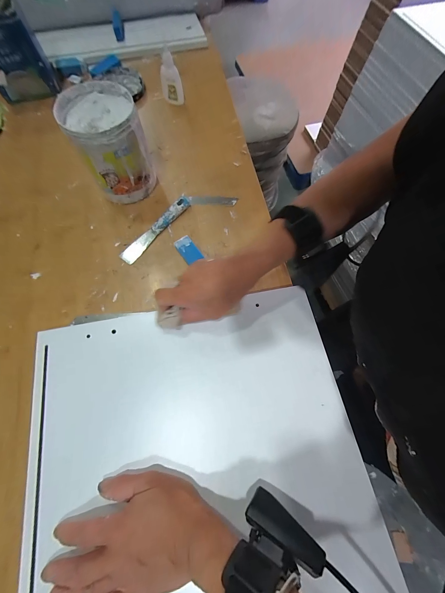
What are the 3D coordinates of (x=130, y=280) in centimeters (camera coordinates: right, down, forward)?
(-13.4, -2.4, 34.6)

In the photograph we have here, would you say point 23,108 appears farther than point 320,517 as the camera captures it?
Yes

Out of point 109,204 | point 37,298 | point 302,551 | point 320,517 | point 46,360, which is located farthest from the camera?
point 109,204

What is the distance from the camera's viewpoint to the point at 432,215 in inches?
10.97

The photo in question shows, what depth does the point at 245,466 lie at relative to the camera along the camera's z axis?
0.256 m

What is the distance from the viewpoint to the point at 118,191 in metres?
0.364

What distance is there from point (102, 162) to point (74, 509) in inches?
15.90

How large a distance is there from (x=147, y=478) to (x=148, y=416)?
0.199 ft

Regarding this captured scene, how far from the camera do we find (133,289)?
34.1cm

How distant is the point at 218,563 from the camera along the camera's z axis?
0.594 ft

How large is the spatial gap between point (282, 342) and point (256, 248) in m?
0.125

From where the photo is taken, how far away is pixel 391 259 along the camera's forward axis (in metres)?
0.308

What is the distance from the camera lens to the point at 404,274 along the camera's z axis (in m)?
0.307

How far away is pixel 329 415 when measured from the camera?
273 mm

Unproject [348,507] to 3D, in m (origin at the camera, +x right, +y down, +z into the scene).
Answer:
(0.131, 0.218, 0.244)

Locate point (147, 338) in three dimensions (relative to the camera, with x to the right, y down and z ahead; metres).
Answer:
(-0.097, 0.054, 0.308)

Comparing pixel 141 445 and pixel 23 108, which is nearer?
pixel 141 445

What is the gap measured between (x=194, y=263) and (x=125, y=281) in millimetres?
119

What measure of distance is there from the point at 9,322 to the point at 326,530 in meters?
0.447

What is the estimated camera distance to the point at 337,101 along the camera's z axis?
3.726 feet

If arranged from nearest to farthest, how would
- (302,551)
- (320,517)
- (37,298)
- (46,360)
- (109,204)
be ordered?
(302,551) → (320,517) → (46,360) → (37,298) → (109,204)

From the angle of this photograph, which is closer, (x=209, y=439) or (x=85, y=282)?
(x=209, y=439)

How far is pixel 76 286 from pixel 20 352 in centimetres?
10.8
